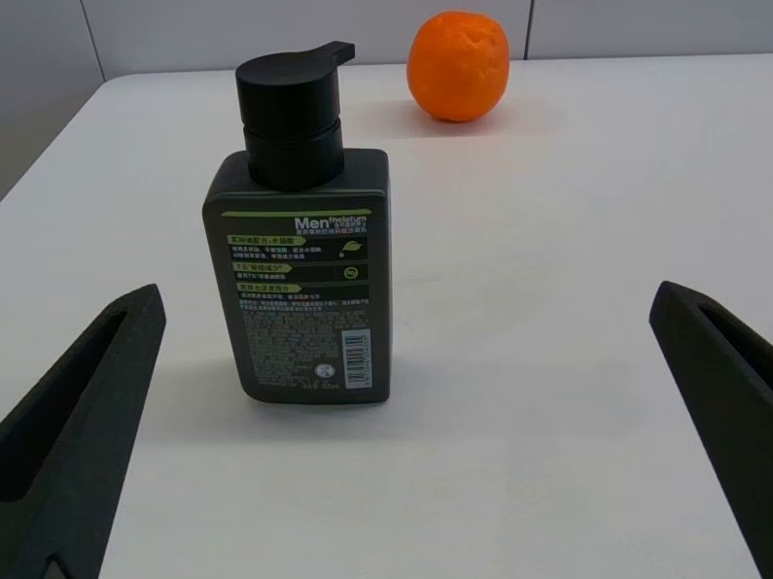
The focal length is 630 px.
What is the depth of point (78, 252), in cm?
37.1
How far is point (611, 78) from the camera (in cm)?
54.5
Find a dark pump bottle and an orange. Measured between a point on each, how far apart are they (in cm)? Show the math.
Dark pump bottle: pixel (297, 202), depth ≈ 20.7 cm
Orange: pixel (461, 51), depth ≈ 43.3 cm
Offset in the image plane ≈ 17.4 cm
Depth offset = 43.3 − 20.7 = 22.6 cm
Total distance = √(offset in the image plane² + depth offset²) = √(17.4² + 22.6²) = 28.5 cm
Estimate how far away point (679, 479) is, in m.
0.238
